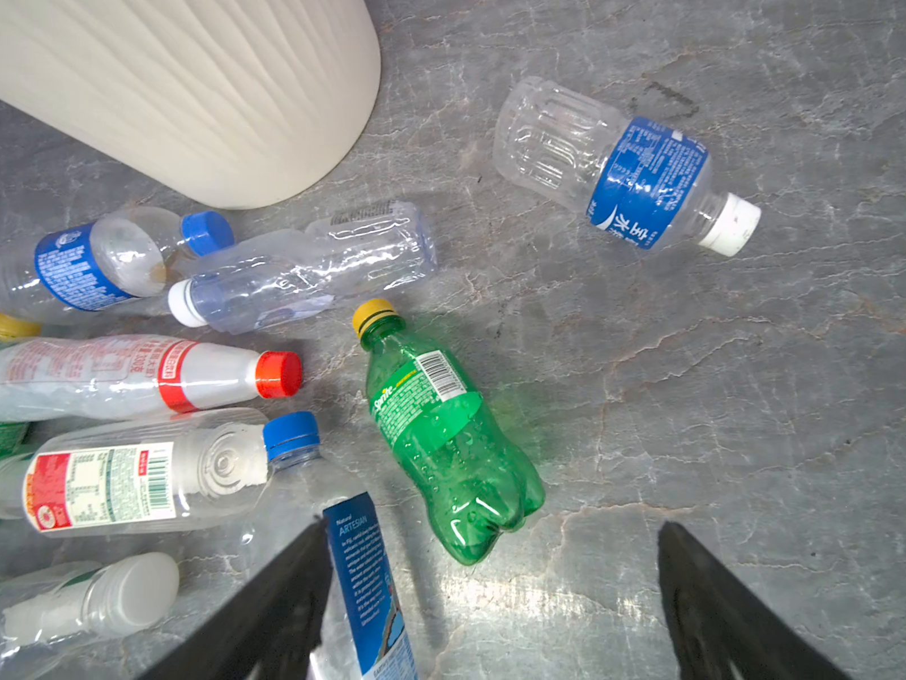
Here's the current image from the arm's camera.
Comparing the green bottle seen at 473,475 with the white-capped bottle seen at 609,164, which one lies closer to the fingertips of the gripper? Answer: the green bottle
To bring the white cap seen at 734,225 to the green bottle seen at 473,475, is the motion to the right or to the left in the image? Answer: left
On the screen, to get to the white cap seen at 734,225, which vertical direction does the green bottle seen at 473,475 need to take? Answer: up
